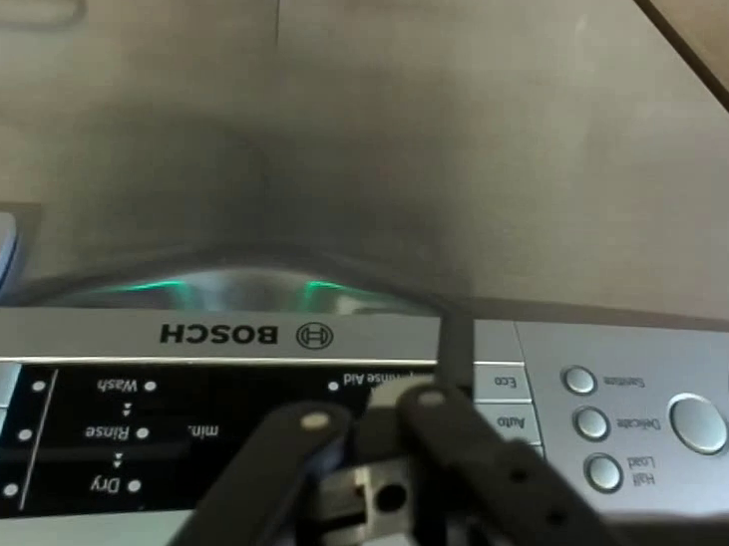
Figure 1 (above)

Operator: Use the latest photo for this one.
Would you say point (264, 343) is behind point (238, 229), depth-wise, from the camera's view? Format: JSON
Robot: {"value": false}
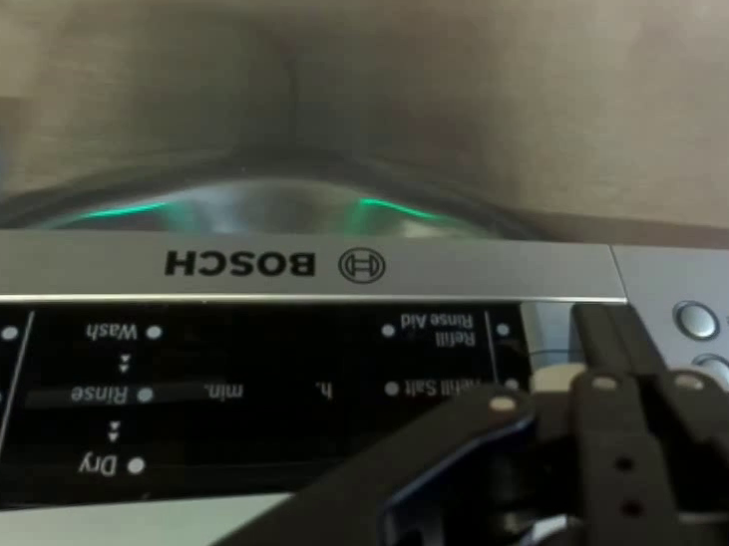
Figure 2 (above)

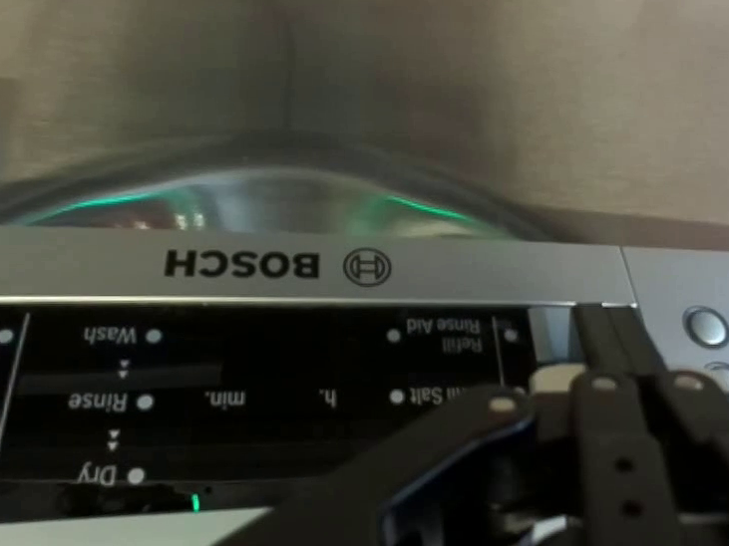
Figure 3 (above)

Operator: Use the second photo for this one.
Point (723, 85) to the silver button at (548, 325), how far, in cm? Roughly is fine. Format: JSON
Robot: {"value_cm": 17}
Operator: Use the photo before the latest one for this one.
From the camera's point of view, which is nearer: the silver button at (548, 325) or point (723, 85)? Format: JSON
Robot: {"value": "silver button at (548, 325)"}
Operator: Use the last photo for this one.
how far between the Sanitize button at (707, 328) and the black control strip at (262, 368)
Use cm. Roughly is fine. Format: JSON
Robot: {"value_cm": 11}
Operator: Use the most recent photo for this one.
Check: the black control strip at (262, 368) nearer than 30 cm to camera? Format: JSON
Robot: {"value": true}
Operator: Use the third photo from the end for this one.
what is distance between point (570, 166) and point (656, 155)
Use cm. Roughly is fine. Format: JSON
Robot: {"value_cm": 6}
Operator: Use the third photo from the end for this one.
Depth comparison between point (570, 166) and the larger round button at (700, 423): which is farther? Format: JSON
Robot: {"value": "point (570, 166)"}
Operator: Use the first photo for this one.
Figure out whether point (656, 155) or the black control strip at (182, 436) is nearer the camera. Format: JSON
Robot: {"value": "black control strip at (182, 436)"}
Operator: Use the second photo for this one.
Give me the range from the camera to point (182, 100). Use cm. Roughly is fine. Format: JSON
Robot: {"value_cm": 25}
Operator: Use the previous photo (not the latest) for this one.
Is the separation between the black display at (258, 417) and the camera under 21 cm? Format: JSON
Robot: {"value": true}
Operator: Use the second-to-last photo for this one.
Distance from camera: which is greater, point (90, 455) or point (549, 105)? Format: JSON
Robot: {"value": "point (549, 105)"}
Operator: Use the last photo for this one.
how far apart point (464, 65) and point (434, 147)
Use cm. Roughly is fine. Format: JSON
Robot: {"value_cm": 5}
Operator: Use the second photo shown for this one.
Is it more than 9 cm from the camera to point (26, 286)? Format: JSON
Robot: {"value": true}
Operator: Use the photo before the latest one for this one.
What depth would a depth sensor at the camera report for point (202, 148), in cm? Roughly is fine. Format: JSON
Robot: {"value_cm": 23}
